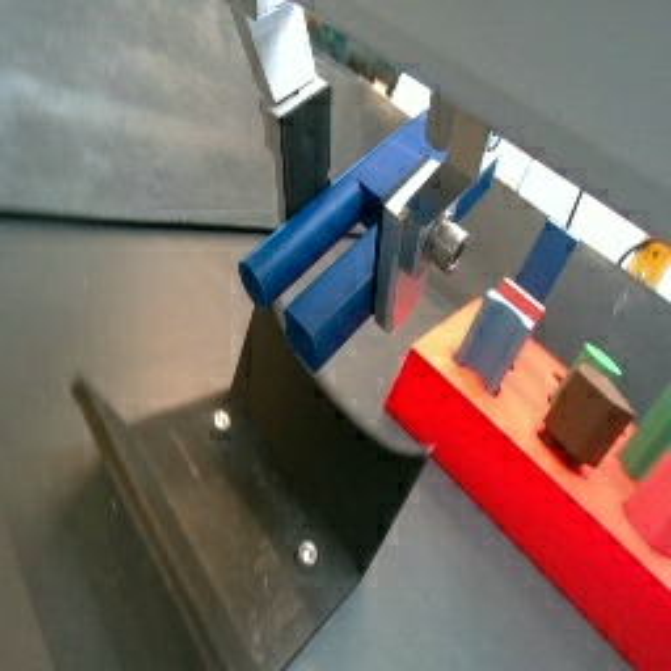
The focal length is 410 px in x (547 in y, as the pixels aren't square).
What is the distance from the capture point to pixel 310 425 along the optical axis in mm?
227

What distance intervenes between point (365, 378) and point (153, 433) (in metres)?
0.194

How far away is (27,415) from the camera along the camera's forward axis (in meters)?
0.199

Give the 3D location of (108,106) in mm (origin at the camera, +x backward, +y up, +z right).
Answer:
(-347, 148, -187)

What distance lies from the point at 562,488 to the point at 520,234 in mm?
351

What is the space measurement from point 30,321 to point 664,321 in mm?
619

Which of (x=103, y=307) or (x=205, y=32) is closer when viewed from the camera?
(x=103, y=307)

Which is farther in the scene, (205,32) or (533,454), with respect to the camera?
(205,32)

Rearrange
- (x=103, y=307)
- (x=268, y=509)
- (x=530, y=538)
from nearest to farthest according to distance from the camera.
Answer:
(x=268, y=509)
(x=103, y=307)
(x=530, y=538)

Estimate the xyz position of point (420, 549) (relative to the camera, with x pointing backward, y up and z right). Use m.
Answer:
(-0.257, -0.101, 0.058)

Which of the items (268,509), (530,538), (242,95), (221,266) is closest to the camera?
(268,509)

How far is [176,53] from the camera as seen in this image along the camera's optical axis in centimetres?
40.8

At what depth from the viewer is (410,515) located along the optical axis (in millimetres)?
273

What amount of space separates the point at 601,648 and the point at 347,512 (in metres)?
0.198

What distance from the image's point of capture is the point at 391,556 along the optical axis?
0.795 ft

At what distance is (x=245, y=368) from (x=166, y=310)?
0.284ft

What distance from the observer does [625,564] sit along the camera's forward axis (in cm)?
26.5

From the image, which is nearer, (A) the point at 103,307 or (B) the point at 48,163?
(A) the point at 103,307

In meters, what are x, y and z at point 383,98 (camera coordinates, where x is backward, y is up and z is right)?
(-0.664, 0.291, 0.092)

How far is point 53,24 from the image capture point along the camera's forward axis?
1.057 feet

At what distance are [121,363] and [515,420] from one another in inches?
11.09

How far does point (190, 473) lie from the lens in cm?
21.0

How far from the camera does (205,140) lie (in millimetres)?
421
